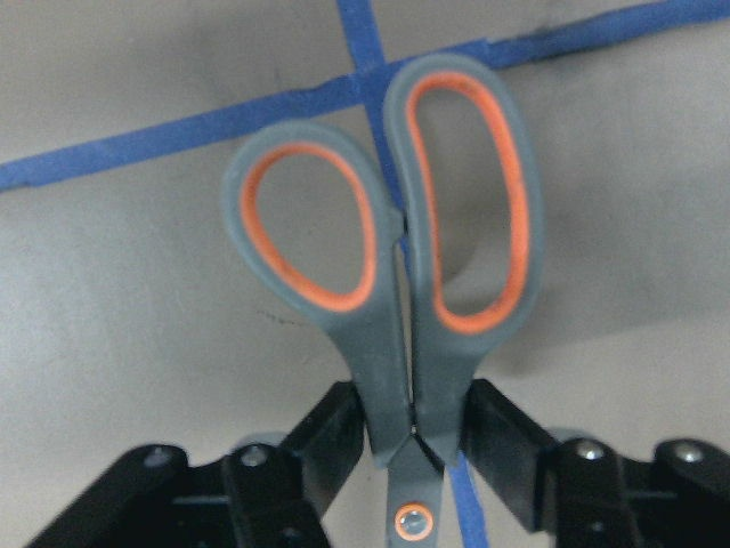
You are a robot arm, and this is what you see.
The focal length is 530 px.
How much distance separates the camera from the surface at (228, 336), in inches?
About 7 inches
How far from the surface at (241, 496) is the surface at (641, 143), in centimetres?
About 16 centimetres
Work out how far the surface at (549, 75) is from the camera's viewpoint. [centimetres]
About 17 centimetres
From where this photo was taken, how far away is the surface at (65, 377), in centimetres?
About 19 centimetres
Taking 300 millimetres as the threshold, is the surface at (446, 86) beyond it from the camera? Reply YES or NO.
NO
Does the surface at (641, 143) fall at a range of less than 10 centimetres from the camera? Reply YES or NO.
NO
